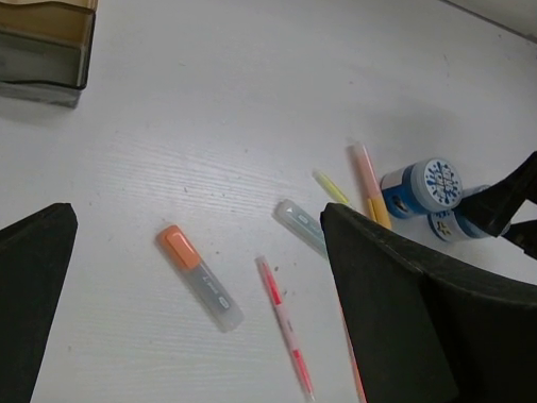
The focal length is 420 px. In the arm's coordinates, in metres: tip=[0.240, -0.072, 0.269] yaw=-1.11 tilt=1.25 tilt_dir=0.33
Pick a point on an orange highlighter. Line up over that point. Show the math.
Orange highlighter: at (174, 242)
Going straight down, the gripper lands at: (105, 272)
Error right in the picture ≈ 0.061 m
Error up in the picture ≈ 0.028 m
Picture right, in the arm's axes = (cos(yaw), sin(yaw)) = (cos(-1.11), sin(-1.11)) = (0.445, -0.896)
Picture up, in the arm's axes = (-sin(yaw), cos(yaw)) = (0.896, 0.445)
Move = error right × picture right + error up × picture up = 0.061 × (0.445, -0.896) + 0.028 × (0.896, 0.445) = (0.052, -0.042) m
Target = tip + move = (0.240, -0.072) + (0.052, -0.042) = (0.292, -0.114) m
Distance to move = √(0.052² + (-0.042)²) = 0.067 m
Lined up before the move (within 0.02 m)? 0.067 ≥ 0.02, so no
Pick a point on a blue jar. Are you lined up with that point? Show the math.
Blue jar: at (425, 187)
Going straight down, the gripper lands at: (105, 272)
Error right in the picture ≈ 0.344 m
Error up in the picture ≈ 0.096 m
Picture right, in the arm's axes = (cos(yaw), sin(yaw)) = (cos(-1.11), sin(-1.11)) = (0.445, -0.896)
Picture up, in the arm's axes = (-sin(yaw), cos(yaw)) = (0.896, 0.445)
Move = error right × picture right + error up × picture up = 0.344 × (0.445, -0.896) + 0.096 × (0.896, 0.445) = (0.239, -0.266) m
Target = tip + move = (0.240, -0.072) + (0.239, -0.266) = (0.479, -0.338) m
Distance to move = √(0.239² + (-0.266)²) = 0.358 m
Lined up (within 0.02 m)? 0.358 ≥ 0.02, so no
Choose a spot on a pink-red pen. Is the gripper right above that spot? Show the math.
Pink-red pen: at (267, 276)
Going straight down, the gripper lands at: (105, 272)
Error right in the picture ≈ 0.166 m
Error up in the picture ≈ -0.001 m
Picture right, in the arm's axes = (cos(yaw), sin(yaw)) = (cos(-1.11), sin(-1.11)) = (0.445, -0.896)
Picture up, in the arm's axes = (-sin(yaw), cos(yaw)) = (0.896, 0.445)
Move = error right × picture right + error up × picture up = 0.166 × (0.445, -0.896) + (-0.001) × (0.896, 0.445) = (0.073, -0.149) m
Target = tip + move = (0.240, -0.072) + (0.073, -0.149) = (0.313, -0.221) m
Distance to move = √(0.073² + (-0.149)²) = 0.166 m
Lined up (within 0.02 m)? 0.166 ≥ 0.02, so no
